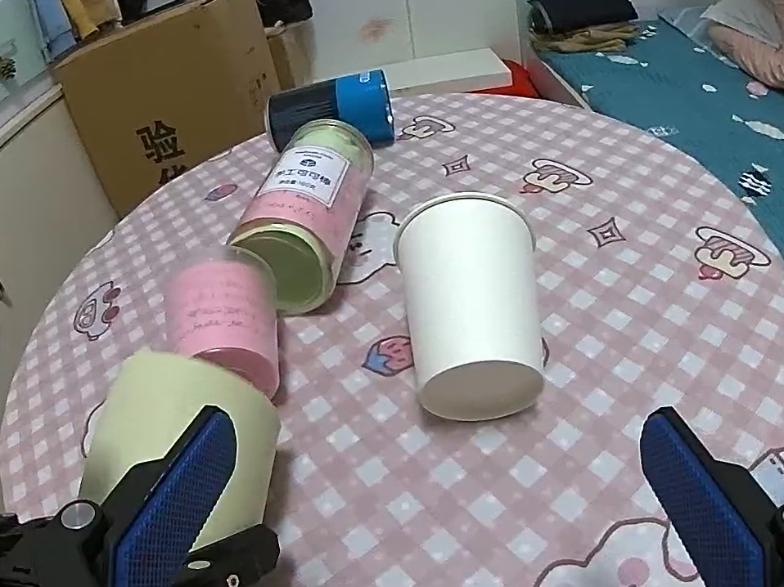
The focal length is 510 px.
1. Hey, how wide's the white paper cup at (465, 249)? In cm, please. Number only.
5.6
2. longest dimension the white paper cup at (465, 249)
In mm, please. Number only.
106
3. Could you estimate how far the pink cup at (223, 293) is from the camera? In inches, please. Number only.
9.3
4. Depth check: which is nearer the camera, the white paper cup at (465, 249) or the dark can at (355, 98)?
white paper cup
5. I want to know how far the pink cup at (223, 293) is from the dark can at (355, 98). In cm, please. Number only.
24.4
